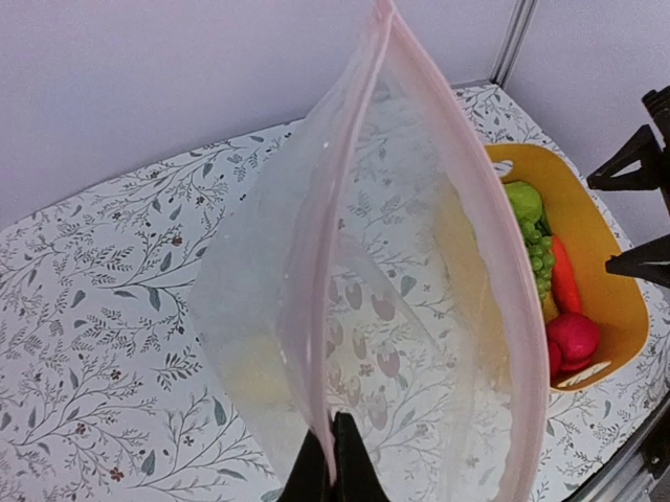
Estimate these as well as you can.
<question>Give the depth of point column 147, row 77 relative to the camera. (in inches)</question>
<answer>around 16.8in</answer>
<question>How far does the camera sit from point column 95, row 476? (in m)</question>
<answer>around 0.304m</answer>
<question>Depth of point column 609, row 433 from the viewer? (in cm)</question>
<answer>around 33.9cm</answer>
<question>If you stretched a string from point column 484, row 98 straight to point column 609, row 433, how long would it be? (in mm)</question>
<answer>around 658mm</answer>
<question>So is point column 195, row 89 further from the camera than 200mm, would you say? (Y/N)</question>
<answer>Y</answer>
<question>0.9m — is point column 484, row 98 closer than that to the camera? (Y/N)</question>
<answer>Y</answer>
